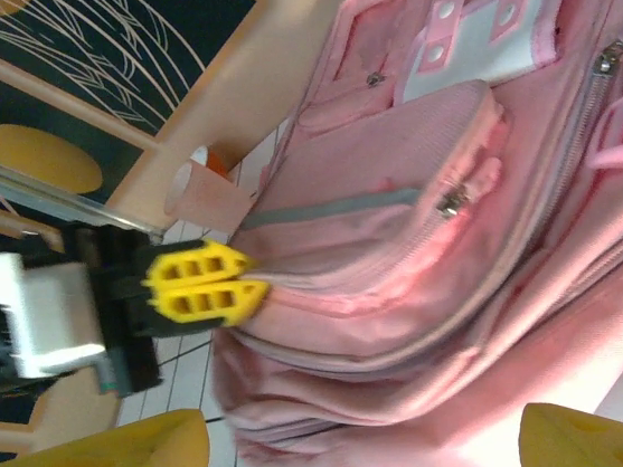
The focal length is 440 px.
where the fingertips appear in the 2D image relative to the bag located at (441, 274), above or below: below
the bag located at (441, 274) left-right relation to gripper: right
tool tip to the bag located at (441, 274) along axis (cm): 10
